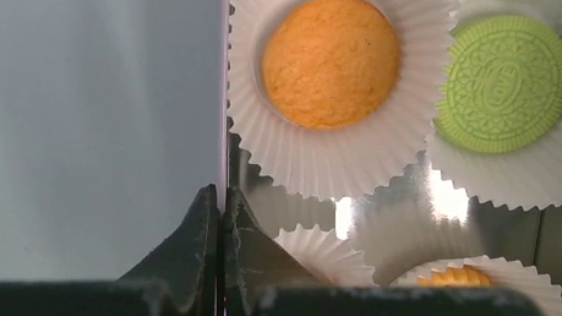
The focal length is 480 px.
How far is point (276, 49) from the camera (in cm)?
14.6
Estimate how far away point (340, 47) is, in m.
0.144
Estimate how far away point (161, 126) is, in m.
0.168
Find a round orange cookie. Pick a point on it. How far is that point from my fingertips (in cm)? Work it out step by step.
Where the fingertips would meet: at (221, 199), depth: about 14.9 cm
Round orange cookie: at (329, 64), depth: about 14.6 cm
Ahead = object depth - fingertip depth = 14.6 - 14.9 = -0.3 cm
Right of the fingertips: about 3.3 cm
Down from the fingertips: about -4.1 cm
Distance = sqrt(ahead^2 + right^2 + down^2) = sqrt((-0.3)^2 + 3.3^2 + (-4.1)^2) = 5.3 cm
